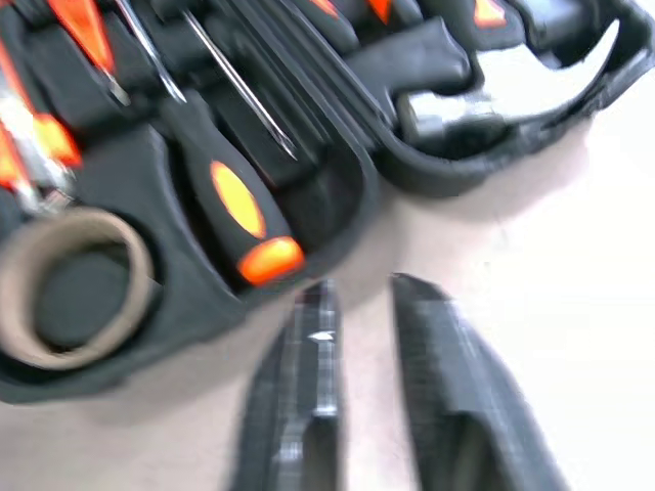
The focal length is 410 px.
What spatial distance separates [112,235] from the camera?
0.139 meters

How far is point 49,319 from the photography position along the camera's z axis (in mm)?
131

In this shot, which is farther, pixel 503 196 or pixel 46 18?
pixel 46 18

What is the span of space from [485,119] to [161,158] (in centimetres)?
11.9

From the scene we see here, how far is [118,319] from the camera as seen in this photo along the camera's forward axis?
0.413 feet

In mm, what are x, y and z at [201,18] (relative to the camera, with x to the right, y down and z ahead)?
(-53, -99, 174)

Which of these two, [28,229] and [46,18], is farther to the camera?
[46,18]

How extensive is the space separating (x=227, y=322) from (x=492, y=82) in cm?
12.9

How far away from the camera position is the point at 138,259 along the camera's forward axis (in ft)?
0.425

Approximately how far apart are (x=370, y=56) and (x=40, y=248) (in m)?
0.139

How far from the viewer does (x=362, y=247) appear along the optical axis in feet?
0.461

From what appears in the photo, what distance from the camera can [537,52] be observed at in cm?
16.0

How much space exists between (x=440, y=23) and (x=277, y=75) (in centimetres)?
7.0

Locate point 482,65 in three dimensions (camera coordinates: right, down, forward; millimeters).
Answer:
(61, -69, 153)

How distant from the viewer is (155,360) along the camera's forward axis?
128 mm

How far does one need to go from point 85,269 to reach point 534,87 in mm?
175

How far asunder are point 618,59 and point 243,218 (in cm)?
15.7

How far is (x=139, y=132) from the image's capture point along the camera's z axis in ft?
0.492

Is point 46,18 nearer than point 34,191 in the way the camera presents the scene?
No

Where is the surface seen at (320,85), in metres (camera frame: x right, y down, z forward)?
(-0.001, -0.060, 0.151)

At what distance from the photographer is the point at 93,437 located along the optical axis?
0.414 ft
